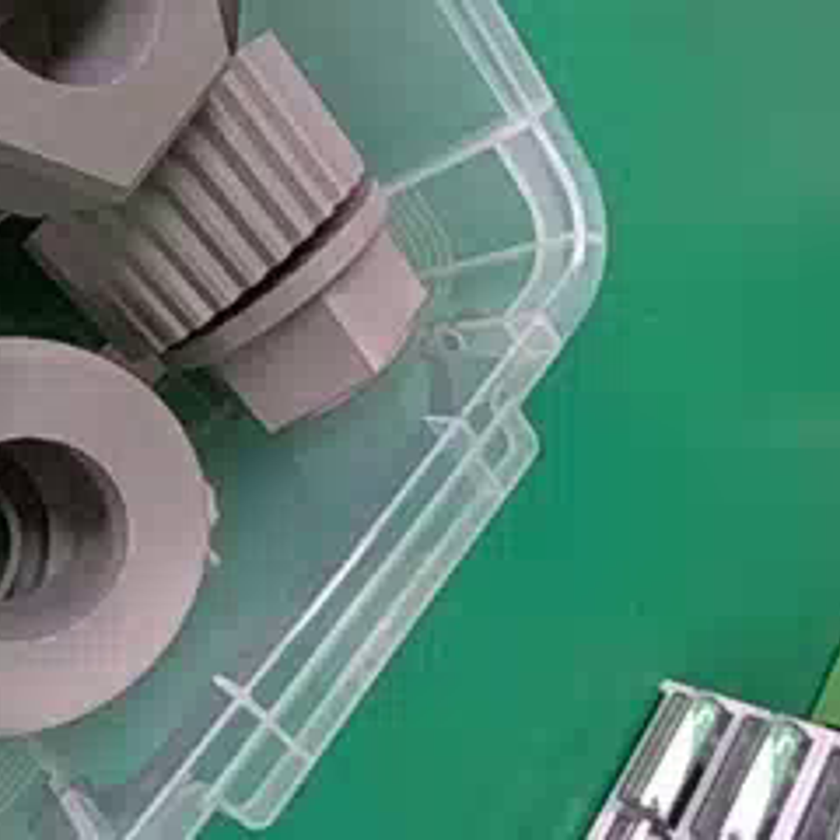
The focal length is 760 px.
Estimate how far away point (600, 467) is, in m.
0.440
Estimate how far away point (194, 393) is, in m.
0.314
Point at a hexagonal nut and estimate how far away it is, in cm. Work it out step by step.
Pixel: (295, 376)
Endpoints: (251, 408), (414, 276)
Size in pixels = √((414 - 251)² + (408 - 276)²) = 210 px
Physical size ≈ 7.3 cm
Distance from the camera = focal length × physical size / size in pixels = 760 × 7.3 / 210 = 26.4 cm
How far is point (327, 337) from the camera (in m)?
0.243
